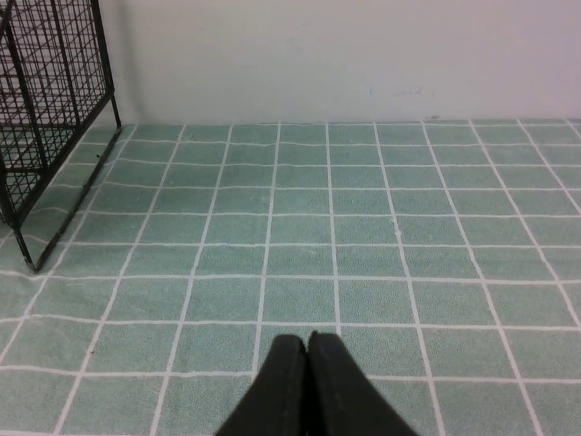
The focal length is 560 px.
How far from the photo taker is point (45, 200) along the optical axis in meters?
0.468

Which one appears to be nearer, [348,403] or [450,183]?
[348,403]

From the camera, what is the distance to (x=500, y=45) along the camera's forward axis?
544 mm

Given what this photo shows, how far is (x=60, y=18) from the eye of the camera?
0.508 metres

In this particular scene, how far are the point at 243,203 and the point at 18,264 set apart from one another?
0.172 metres

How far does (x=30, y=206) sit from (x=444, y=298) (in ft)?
0.930

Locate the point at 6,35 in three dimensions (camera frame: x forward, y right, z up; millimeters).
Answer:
(367, -182, 117)

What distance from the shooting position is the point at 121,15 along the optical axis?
0.529 metres

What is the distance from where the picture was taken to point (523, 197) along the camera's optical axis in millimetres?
464

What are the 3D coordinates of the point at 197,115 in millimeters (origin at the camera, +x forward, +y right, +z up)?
(588, -97, 107)

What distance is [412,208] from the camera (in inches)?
17.80

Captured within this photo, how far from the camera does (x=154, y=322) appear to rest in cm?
35.1

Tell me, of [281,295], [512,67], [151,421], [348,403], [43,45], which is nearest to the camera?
[348,403]

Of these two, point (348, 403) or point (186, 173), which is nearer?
point (348, 403)

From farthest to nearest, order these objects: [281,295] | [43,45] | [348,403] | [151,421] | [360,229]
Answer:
[43,45]
[360,229]
[281,295]
[151,421]
[348,403]

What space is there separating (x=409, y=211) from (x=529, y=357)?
157 mm

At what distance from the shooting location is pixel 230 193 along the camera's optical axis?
0.477 metres

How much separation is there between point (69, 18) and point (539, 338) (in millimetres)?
458

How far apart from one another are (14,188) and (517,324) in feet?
1.172

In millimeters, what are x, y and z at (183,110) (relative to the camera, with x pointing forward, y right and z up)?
(585, -110, 111)

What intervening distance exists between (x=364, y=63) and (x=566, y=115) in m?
0.217

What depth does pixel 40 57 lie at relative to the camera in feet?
1.604

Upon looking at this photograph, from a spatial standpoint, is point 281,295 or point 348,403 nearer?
point 348,403
